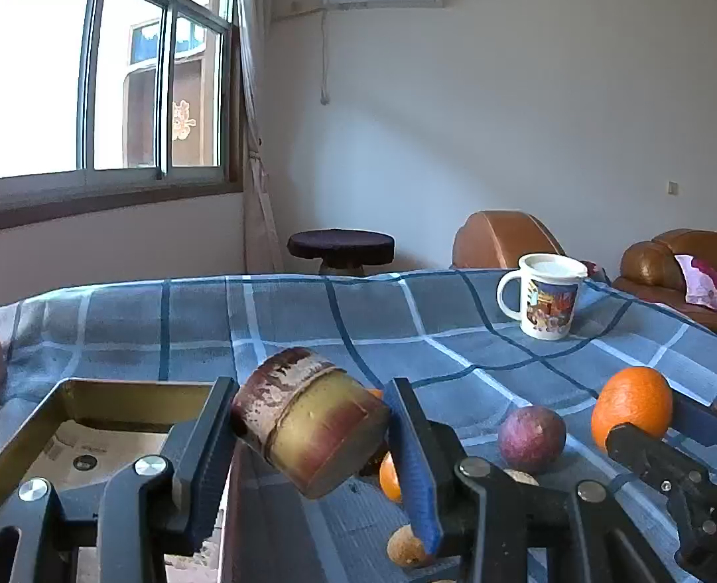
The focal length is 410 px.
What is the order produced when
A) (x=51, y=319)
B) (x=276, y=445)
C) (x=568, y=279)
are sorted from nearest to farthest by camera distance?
1. (x=276, y=445)
2. (x=51, y=319)
3. (x=568, y=279)

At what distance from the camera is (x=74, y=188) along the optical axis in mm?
1188

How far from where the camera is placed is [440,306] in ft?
1.79

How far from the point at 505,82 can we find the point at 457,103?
0.37 metres

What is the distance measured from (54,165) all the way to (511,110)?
2.51 metres

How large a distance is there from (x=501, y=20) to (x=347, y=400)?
2.90 metres

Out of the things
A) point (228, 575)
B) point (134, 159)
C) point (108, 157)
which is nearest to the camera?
point (228, 575)

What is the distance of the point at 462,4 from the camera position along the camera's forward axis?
7.073 ft

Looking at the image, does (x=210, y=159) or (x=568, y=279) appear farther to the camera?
(x=210, y=159)

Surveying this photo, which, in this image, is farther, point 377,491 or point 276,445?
point 377,491

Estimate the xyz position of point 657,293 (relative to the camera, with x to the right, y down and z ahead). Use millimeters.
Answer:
(1734, 24, 1883)

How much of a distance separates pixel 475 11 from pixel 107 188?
244.0 centimetres

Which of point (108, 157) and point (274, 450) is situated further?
point (108, 157)

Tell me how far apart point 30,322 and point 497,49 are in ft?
9.10

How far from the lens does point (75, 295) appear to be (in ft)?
1.36

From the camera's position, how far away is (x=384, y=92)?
2433 mm

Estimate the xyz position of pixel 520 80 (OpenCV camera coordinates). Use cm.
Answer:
(108.9, -134.3, 224.6)

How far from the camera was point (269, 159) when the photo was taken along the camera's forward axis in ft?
8.79

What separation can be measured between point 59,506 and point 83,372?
35.8 cm

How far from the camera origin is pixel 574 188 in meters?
2.37

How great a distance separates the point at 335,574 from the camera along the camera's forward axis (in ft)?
0.58

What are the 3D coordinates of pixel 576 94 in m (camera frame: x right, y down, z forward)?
(1.482, -1.267, 2.196)

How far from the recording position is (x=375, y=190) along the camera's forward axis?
2.63 meters
